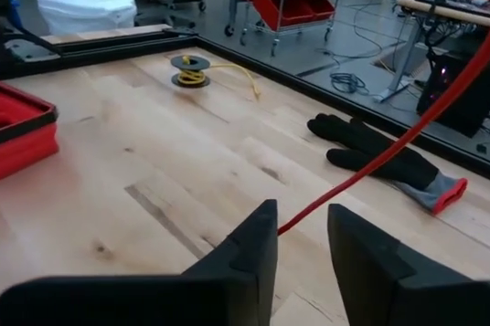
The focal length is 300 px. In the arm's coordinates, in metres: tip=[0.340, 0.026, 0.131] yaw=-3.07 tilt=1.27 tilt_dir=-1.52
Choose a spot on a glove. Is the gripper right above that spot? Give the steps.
Glove: at (408, 171)
Spot straight below the gripper: below the picture
Gap right in the picture ≈ 0.166 m
Gap up in the picture ≈ 0.214 m
Picture right, in the arm's axes = (cos(yaw), sin(yaw)) = (cos(-3.07), sin(-3.07)) = (-0.997, -0.072)
Picture up, in the arm's axes = (-sin(yaw), cos(yaw)) = (0.072, -0.997)
Move = gap right × picture right + gap up × picture up = 0.166 × (-0.997, -0.072) + 0.214 × (0.072, -0.997) = (-0.150, -0.225) m
Target = tip + move = (0.340, 0.026) + (-0.150, -0.225) = (0.190, -0.199) m
Length of the move = √((-0.150)² + (-0.225)²) = 0.270 m
Lined up (within 0.02 m)? 0.270 ≥ 0.02, so no
